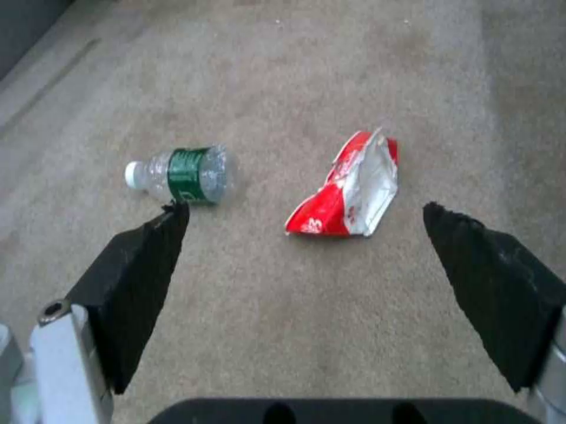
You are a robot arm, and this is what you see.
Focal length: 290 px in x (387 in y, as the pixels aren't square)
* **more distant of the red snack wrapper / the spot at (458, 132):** the spot at (458, 132)
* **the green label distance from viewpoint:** 37.6 centimeters
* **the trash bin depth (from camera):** trash bin not found
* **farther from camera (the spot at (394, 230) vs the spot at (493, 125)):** the spot at (493, 125)
